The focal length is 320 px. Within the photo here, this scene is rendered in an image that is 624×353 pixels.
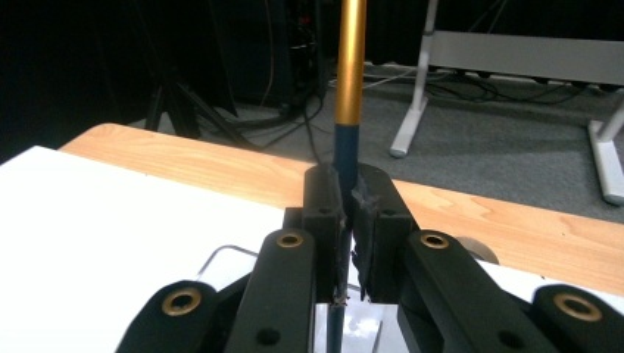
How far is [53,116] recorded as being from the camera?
3.457ft

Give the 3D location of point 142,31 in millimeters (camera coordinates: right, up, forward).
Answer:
(-623, 531, 1168)

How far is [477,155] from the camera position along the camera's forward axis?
1315 millimetres

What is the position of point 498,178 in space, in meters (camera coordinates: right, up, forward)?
(0.711, -0.011, 1.212)

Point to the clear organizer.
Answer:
(221, 258)

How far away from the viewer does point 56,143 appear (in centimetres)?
108.1

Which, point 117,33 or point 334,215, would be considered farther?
point 117,33

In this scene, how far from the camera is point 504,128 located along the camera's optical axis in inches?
56.41

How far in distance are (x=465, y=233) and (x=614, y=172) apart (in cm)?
125.2

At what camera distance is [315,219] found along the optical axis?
73mm

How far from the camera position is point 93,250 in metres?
0.292

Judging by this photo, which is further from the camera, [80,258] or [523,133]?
[523,133]

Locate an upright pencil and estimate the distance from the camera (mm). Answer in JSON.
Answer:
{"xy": [351, 66], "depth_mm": 77}

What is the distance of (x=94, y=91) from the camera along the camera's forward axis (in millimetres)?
1172

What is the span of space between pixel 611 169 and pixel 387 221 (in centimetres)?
151.5

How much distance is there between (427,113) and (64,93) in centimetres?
148.4

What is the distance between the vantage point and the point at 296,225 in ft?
0.272

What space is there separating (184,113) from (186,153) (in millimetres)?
1120

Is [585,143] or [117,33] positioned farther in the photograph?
[585,143]
